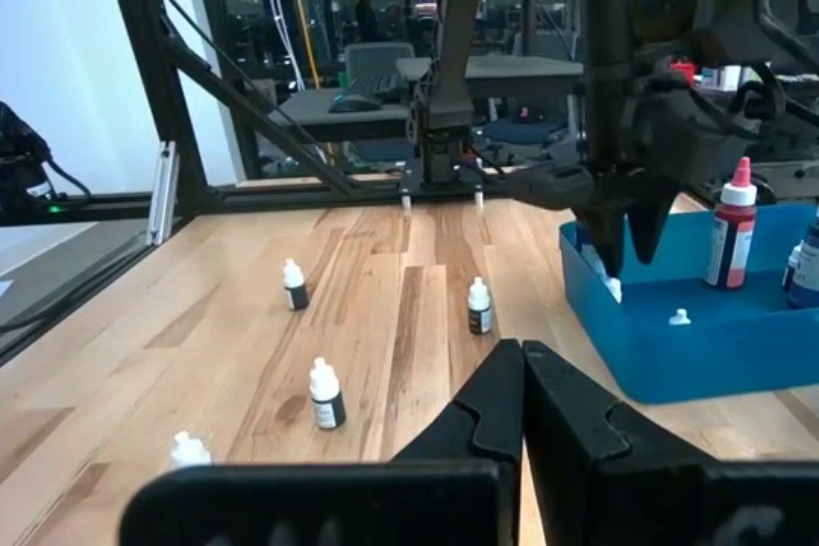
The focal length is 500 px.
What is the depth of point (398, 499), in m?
0.04
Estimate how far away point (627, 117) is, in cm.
32.0
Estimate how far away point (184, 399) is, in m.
0.35
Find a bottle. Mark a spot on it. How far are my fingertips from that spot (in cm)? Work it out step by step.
Where the fingertips would meet: at (519, 360), depth: about 10.9 cm
Bottle: at (734, 214), depth: about 43.5 cm
Ahead = object depth - fingertip depth = 43.5 - 10.9 = 32.6 cm
Right of the fingertips: about 22.3 cm
Down from the fingertips: about -7.3 cm
Total distance = sqrt(ahead^2 + right^2 + down^2) = sqrt(32.6^2 + 22.3^2 + (-7.3)^2) = 40.2 cm
